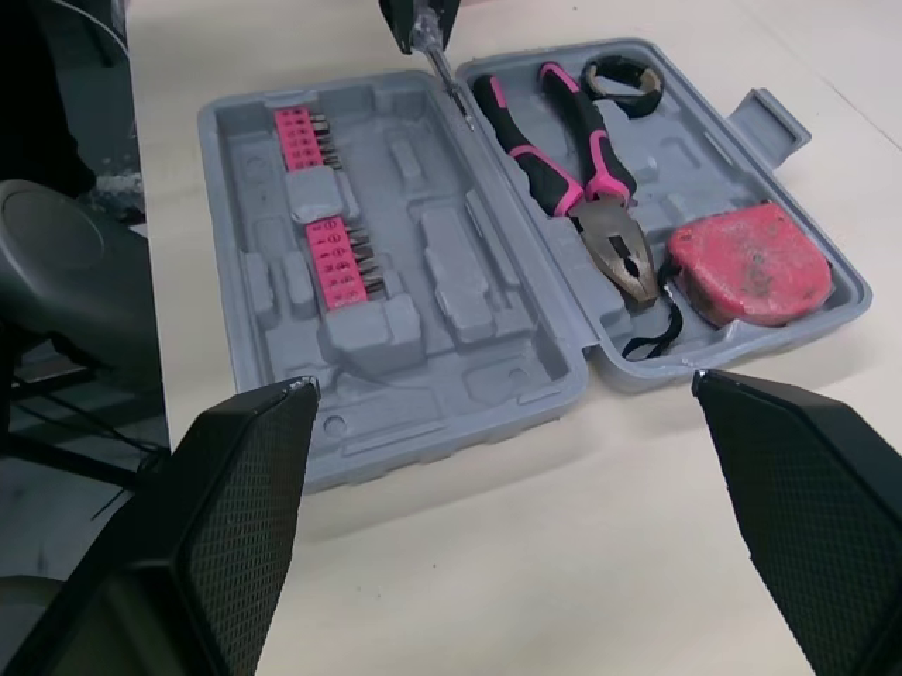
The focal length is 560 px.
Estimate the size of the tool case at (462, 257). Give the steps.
Physical span ≈ 24.9 cm
Edges: (223, 303), (788, 195)
Span in the image = √((788 - 223)² + (303 - 195)²) = 575 px
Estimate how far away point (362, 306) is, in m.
0.211
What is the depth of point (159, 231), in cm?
25.1
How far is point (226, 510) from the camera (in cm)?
6.5
